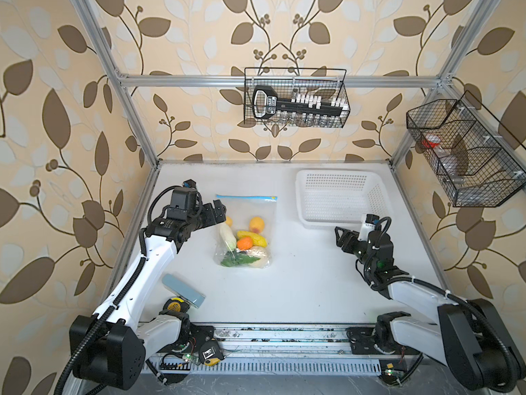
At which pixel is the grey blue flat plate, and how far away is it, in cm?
(180, 288), 85.4 cm
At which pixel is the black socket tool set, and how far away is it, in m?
(267, 103), 0.856 m
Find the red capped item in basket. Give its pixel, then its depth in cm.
(433, 140), 82.0 cm
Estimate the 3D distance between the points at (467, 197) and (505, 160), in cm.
14.3
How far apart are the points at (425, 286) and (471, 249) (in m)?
0.42
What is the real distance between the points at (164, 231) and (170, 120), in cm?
68.7
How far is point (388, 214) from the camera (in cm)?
92.1
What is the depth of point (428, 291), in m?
0.53
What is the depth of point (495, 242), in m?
0.75
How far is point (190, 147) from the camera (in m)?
1.20
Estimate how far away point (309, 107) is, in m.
0.84
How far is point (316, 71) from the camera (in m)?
0.92
